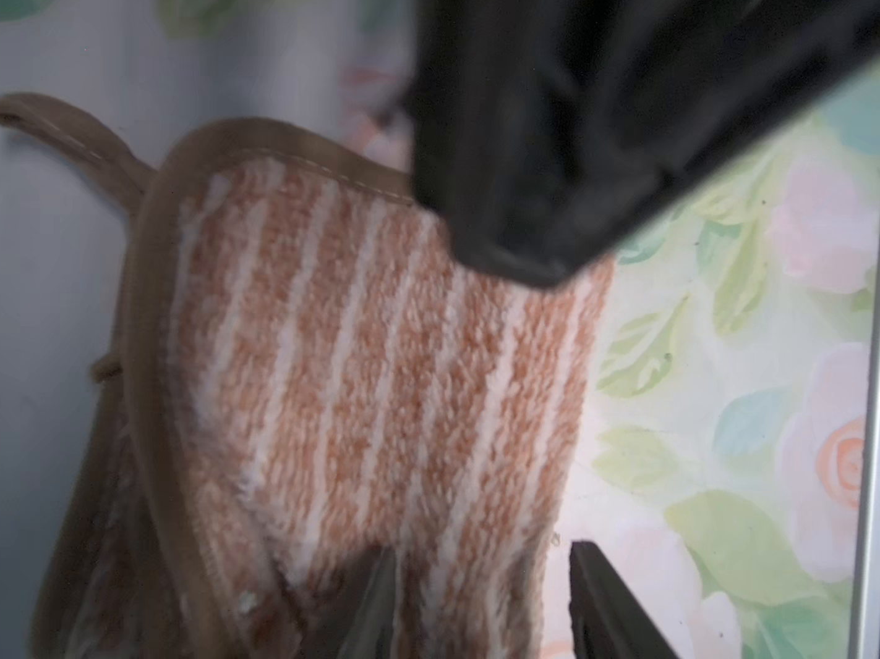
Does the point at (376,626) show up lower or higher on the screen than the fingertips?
lower

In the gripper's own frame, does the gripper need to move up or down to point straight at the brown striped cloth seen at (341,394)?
up

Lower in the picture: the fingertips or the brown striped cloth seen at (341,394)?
the fingertips

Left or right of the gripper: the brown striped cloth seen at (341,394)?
left

